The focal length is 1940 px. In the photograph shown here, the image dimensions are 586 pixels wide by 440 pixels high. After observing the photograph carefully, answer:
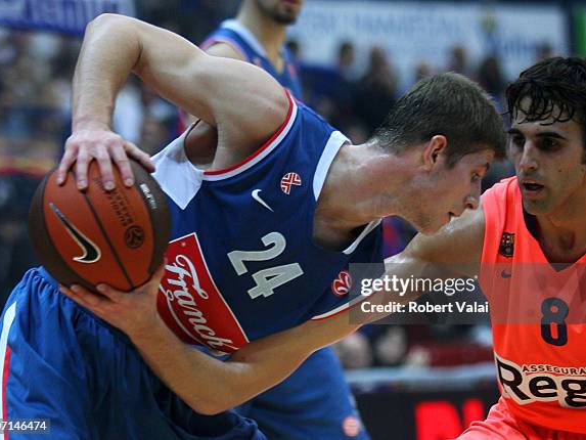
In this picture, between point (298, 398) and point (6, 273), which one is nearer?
point (298, 398)

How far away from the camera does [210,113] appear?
6.56 meters

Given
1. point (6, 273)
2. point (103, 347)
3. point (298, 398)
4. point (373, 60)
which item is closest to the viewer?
point (103, 347)

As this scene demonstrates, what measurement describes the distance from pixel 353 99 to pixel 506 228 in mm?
14245

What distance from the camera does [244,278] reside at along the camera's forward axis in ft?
22.1

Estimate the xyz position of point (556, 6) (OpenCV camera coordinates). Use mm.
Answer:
(3426, -2769, 25220)

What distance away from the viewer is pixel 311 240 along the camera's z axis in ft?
22.0

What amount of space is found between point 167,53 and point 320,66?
1517cm

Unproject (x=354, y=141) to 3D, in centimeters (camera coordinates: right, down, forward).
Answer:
(62, -79, 1970)

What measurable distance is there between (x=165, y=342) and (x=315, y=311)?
2.99 ft

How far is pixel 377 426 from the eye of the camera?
12250 millimetres

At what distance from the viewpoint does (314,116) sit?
698 centimetres

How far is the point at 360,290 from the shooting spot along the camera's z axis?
23.6ft

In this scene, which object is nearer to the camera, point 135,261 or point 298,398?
point 135,261

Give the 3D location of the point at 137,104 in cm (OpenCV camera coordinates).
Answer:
(-141, -105, 1767)

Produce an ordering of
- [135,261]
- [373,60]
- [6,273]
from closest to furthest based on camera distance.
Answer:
[135,261] → [6,273] → [373,60]

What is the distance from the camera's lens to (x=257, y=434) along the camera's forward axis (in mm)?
7465

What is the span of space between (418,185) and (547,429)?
1154 mm

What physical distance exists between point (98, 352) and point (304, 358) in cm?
92

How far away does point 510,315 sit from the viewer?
7145 mm

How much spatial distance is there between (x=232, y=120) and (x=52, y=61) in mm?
10780

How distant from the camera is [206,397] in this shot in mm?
6769

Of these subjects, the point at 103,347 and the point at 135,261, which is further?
the point at 103,347
